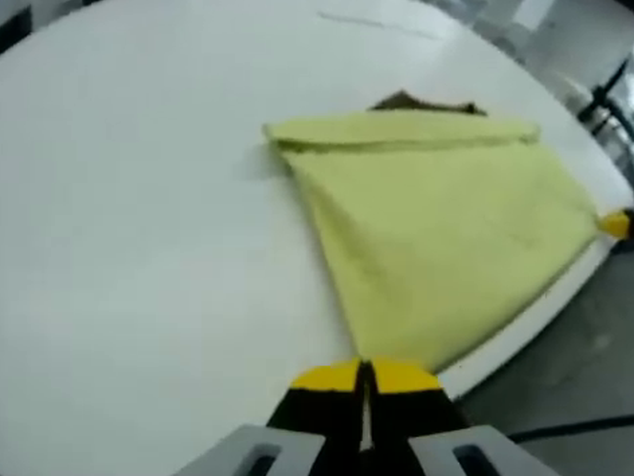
Comparing pixel (499, 273) with pixel (382, 379), the object at greater depth is pixel (499, 273).
Looking at the yellow garment near (439, 227) and pixel (144, 101), what sits nearer the lens is the yellow garment near (439, 227).
Of the pair the white table near (124, 194) and pixel (418, 65), the one farther out is pixel (418, 65).
The yellow garment near (439, 227) lies at a distance from the white table near (124, 194) of about 21.5 cm.
In the real scene, pixel (379, 106) and pixel (144, 101) are separated by 23.0 cm, point to point.
Pixel (379, 106) is at a depth of 25.4 cm.
The direct distance between pixel (499, 273) and pixel (258, 378) works out to 16.3 cm.
